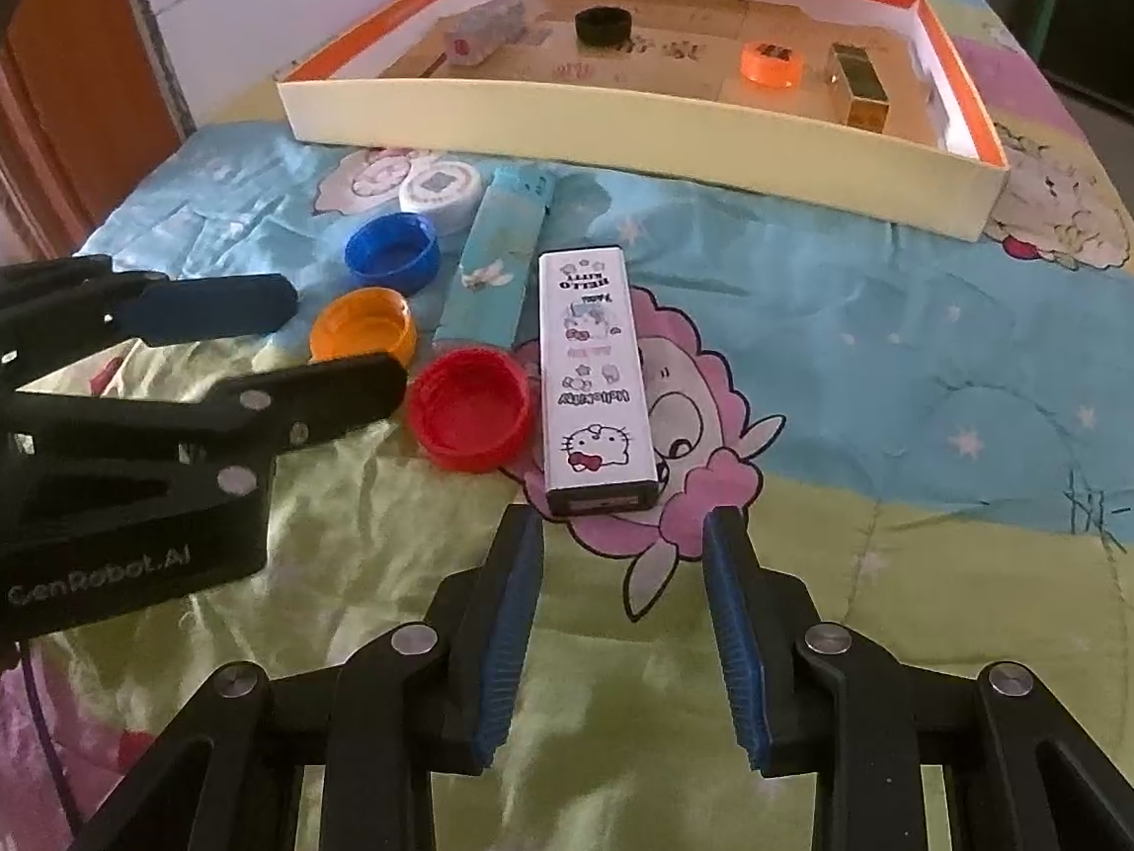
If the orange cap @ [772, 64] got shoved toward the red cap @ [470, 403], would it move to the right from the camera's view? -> no
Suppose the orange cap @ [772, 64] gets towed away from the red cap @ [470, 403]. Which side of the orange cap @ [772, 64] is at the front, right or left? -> right
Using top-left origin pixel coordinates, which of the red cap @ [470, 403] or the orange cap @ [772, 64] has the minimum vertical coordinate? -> the orange cap
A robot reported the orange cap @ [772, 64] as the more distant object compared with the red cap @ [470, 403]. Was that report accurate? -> yes
